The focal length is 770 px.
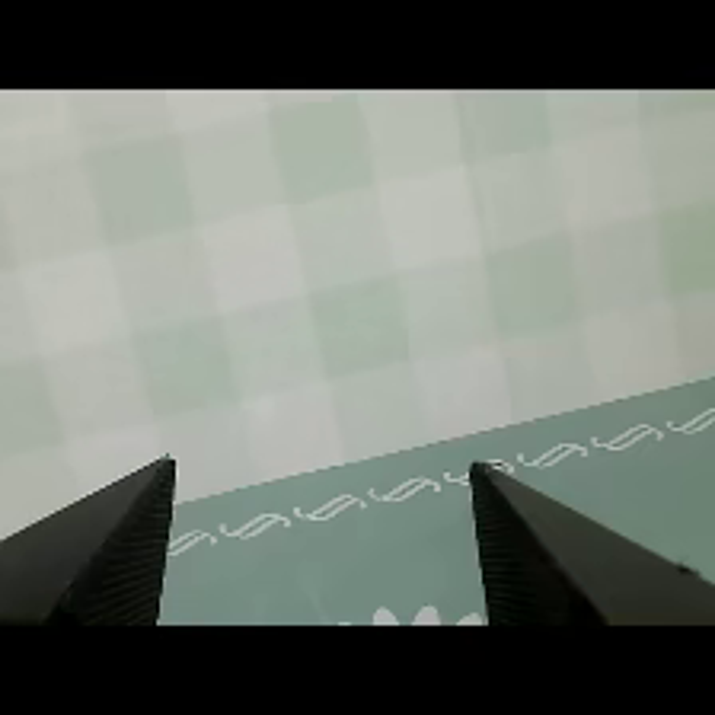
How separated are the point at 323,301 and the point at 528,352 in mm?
92

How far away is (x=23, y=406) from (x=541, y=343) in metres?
0.225

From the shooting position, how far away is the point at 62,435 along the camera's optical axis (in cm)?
33.0

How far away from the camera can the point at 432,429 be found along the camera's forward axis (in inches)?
13.33

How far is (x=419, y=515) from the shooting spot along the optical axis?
344 mm

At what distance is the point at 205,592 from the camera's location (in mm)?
343

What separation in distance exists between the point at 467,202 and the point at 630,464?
0.456 ft

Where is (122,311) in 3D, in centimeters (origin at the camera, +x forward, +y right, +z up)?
(32.4, -8.9, 2.5)

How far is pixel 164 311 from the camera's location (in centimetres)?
32.5

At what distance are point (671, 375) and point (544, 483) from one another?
7.4 centimetres

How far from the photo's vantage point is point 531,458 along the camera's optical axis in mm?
343

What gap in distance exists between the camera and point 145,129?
0.315 m

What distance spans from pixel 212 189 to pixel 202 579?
170mm

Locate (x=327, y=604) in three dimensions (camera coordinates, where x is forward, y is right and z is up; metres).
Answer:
(0.347, -0.003, -0.106)

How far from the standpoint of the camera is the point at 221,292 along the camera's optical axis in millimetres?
325

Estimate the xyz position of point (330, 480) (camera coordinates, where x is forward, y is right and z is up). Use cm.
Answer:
(33.9, -0.1, -4.9)

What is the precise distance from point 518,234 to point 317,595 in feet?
0.599

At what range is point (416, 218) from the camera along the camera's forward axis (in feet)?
1.069
